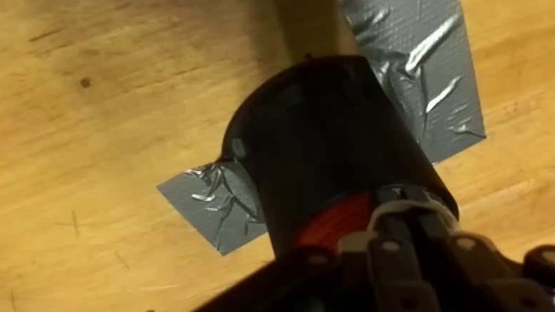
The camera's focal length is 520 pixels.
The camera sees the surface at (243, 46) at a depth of 22 cm.
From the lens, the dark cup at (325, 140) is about 21 cm away.
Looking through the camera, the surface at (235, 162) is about 26 cm away.
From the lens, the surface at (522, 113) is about 28 cm away.
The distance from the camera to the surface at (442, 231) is 14 cm.
